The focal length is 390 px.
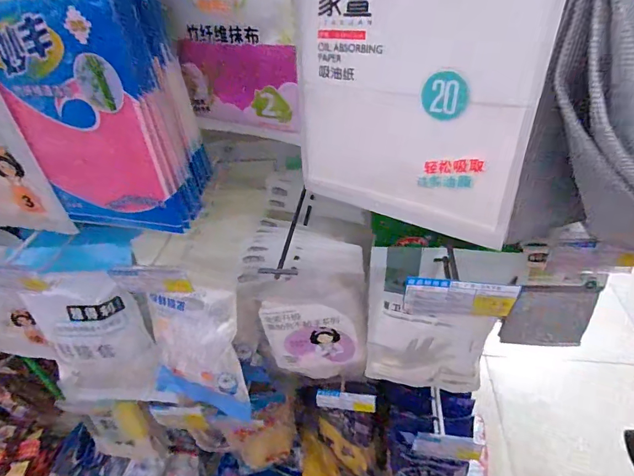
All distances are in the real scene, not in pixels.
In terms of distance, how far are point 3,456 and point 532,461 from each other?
1.580 m

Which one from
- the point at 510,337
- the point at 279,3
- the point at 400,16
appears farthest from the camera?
the point at 510,337

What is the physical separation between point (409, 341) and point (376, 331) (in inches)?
1.73

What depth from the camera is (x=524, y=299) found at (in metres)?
0.510

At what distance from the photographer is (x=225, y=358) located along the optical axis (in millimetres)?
558

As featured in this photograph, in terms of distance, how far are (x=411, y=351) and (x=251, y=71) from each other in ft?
1.304

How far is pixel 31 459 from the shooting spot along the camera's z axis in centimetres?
113.8

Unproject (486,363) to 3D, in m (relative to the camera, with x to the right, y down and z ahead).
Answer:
(0.637, 0.475, 1.509)

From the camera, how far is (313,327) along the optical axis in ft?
1.759

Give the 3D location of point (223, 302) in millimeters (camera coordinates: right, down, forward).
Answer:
(-127, 88, 526)

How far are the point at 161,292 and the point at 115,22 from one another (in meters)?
0.334

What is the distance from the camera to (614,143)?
11.62 inches

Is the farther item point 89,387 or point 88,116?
point 89,387

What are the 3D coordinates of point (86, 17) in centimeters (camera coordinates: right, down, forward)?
(-19.4, -18.5, 32.2)

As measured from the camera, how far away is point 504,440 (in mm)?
1292

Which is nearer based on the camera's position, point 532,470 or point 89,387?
point 89,387

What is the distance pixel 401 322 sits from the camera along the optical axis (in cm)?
49.9

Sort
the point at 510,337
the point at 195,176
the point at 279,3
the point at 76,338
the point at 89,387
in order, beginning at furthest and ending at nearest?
the point at 89,387 → the point at 76,338 → the point at 510,337 → the point at 195,176 → the point at 279,3

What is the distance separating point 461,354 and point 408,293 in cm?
19.3

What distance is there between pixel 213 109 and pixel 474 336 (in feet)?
1.368

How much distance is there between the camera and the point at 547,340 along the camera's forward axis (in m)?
0.532

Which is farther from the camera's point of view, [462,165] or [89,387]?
[89,387]

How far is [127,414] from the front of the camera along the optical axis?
0.817m
